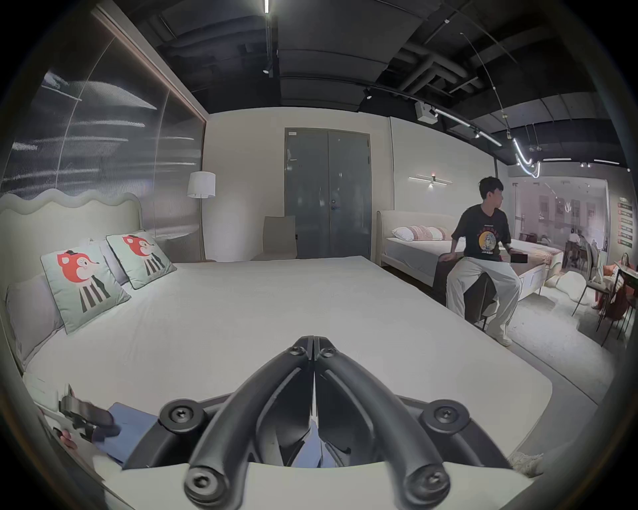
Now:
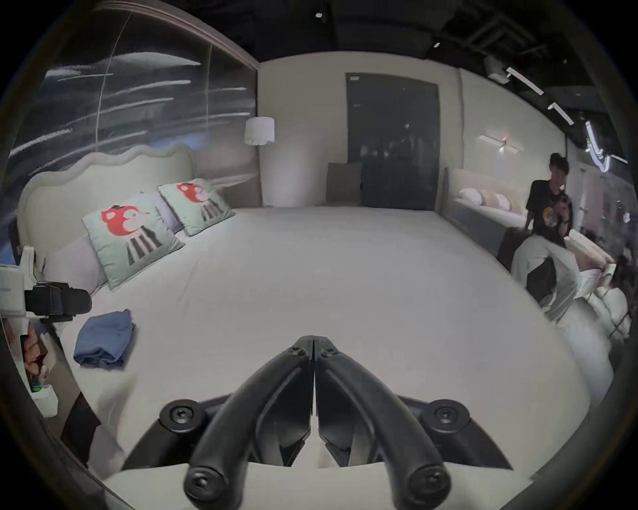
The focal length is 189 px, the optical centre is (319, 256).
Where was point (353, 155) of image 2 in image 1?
[290, 207]
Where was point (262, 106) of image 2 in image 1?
[207, 157]
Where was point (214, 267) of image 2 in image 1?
[157, 320]
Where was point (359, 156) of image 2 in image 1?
[296, 207]
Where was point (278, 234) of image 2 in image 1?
[214, 289]
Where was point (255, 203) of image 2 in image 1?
[196, 258]
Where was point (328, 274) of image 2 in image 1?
[256, 324]
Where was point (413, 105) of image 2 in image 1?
[346, 156]
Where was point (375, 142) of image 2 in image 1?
[311, 193]
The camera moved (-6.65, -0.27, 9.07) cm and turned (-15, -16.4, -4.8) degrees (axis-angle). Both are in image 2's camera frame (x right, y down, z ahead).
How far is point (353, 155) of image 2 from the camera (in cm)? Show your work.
Same point in image 1: (290, 207)
Lens distortion: too large to triangulate
Estimated depth ≈ 248.1 cm
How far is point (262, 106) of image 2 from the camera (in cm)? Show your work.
Same point in image 1: (207, 157)
Lens distortion: too large to triangulate
Estimated depth ≈ 225.8 cm
